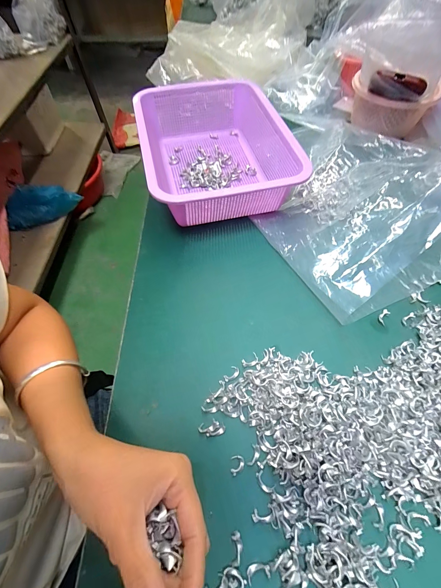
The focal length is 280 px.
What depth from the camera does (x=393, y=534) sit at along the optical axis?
0.772ft

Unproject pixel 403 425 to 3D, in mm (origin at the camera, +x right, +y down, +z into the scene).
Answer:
(178, 128, 273)

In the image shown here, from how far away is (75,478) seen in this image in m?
0.175

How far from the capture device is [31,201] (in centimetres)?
106.9

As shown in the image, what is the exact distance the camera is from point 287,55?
0.584 m

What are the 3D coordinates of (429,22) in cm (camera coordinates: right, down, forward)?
(38.8, -50.4, 51.9)

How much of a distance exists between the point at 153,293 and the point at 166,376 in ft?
0.373

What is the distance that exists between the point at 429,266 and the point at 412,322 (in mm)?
92

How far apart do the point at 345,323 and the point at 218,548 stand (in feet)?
0.838

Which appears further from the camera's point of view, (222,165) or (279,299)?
(222,165)

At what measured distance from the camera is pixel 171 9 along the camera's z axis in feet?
3.515

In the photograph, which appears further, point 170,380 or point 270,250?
point 270,250

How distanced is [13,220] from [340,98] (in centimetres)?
119.8

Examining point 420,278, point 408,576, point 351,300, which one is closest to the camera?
point 408,576

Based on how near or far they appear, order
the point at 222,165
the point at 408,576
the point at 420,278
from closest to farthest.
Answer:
the point at 408,576 < the point at 420,278 < the point at 222,165

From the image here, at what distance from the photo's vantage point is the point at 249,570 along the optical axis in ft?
0.738

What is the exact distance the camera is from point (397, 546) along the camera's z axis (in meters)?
0.232

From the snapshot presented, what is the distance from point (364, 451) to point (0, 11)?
173.5cm

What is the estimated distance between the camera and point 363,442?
10.43 inches

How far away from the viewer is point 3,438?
7.75 inches

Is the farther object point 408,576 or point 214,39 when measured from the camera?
point 214,39

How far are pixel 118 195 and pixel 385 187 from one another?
1.383 m

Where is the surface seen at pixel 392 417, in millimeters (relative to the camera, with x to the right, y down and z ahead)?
(170, 122, 277)
